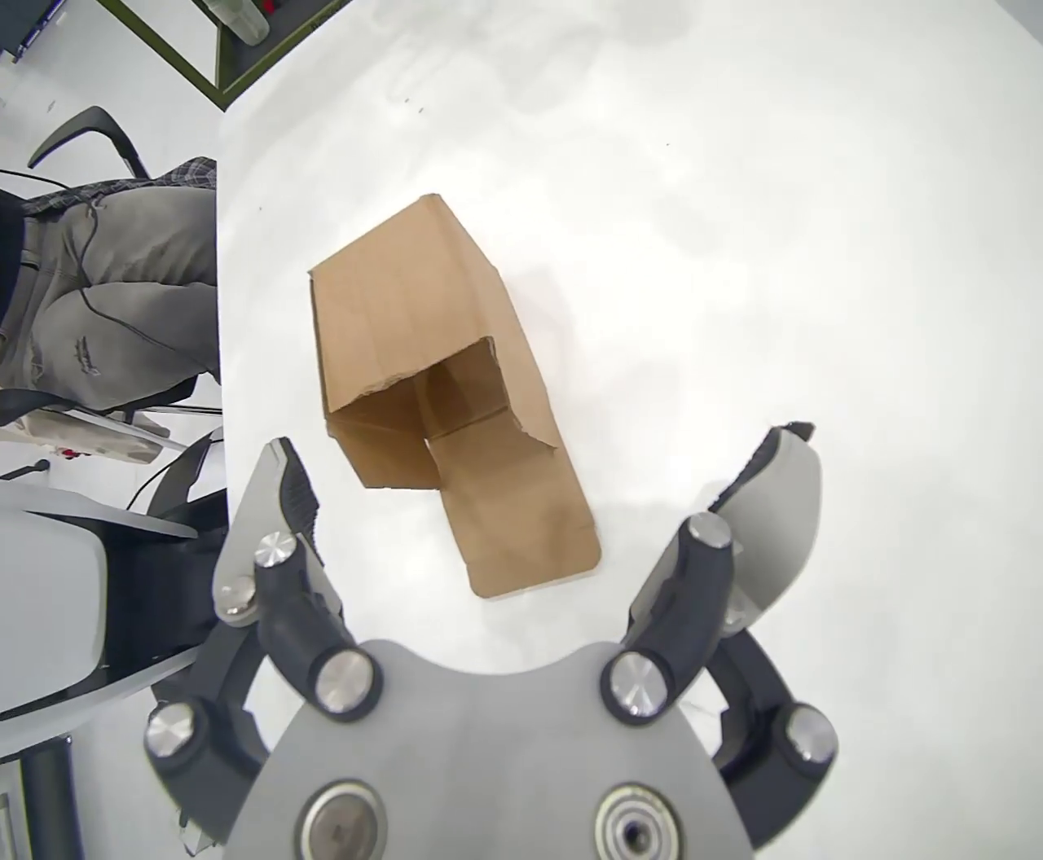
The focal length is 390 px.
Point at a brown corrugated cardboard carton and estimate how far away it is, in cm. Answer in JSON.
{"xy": [433, 386], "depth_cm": 24.9}
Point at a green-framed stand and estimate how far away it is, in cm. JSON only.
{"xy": [240, 63], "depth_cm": 77.0}
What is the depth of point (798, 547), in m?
0.072
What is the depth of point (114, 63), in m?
2.159
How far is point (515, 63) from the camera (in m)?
0.281
